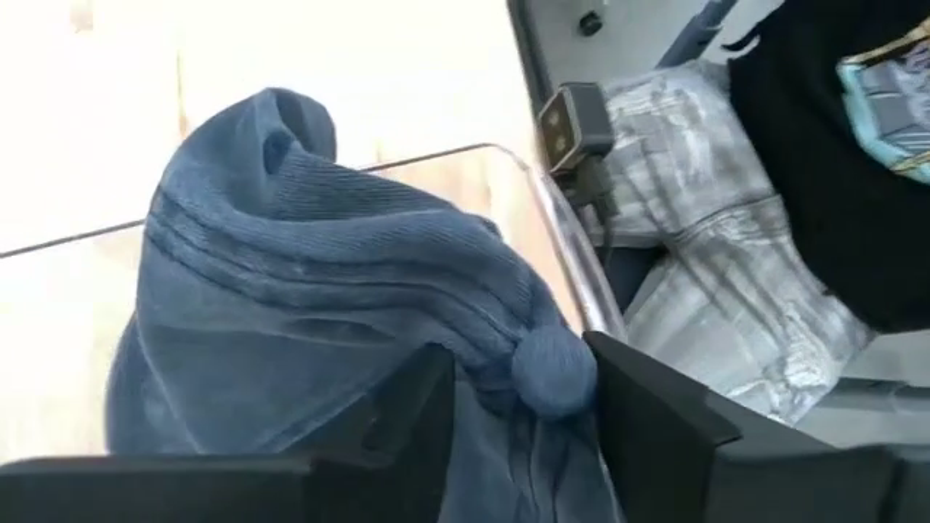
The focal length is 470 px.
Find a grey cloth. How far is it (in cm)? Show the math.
Position in the image: (734, 317)
Edge pixels: (610, 85), (797, 419)
Size in pixels = sqrt((797 - 610)^2 + (419 - 85)^2) = 383 px
True size: about 43.9 cm
Distance = focal length * true size / size in pixels = 470 * 43.9 / 383 = 53.9 cm
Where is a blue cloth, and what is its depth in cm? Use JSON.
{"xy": [317, 269], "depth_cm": 11.5}
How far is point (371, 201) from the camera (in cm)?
12.6
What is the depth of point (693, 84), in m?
0.585
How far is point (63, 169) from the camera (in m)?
0.271
